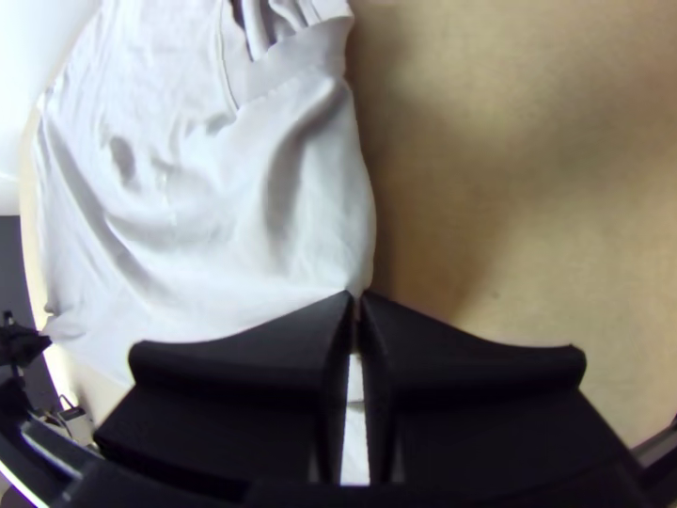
| camera range to the surface at (450, 54) | 5 inches |
| deeper object, the surface at (500, 68) vs the surface at (164, 302) | the surface at (164, 302) |
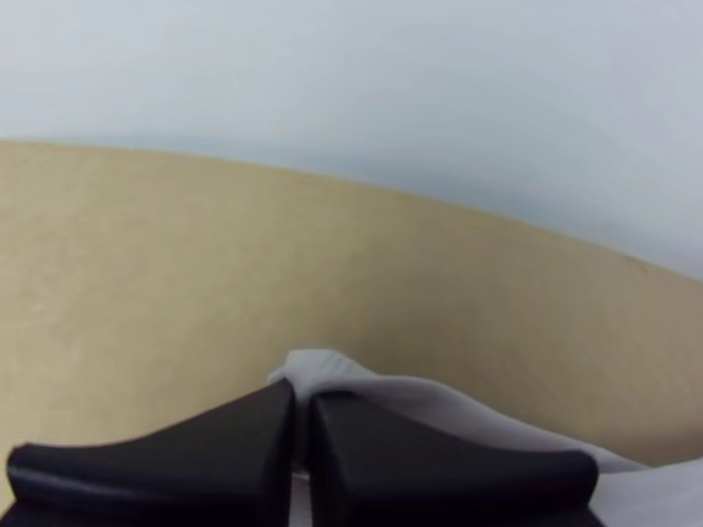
| camera range to the surface at (40, 180) | 9 inches |
| deeper object, the surface at (193, 90) vs the surface at (175, 277) | the surface at (193, 90) |
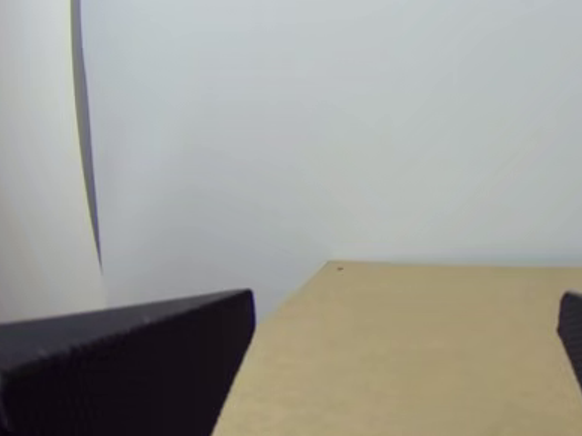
| camera range to the surface at (173, 185) | 27 inches |
| deeper object, the surface at (111, 180) vs the surface at (438, 212) | the surface at (111, 180) |
